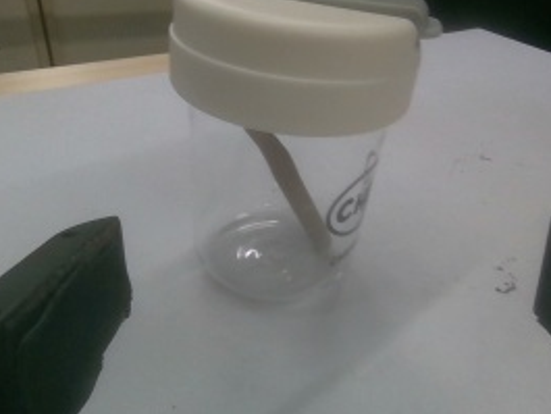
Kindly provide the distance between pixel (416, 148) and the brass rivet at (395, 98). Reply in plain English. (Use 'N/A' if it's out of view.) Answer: N/A
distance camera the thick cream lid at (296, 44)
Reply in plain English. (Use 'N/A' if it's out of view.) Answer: The range from the camera to the thick cream lid at (296, 44) is 11.6 centimeters.
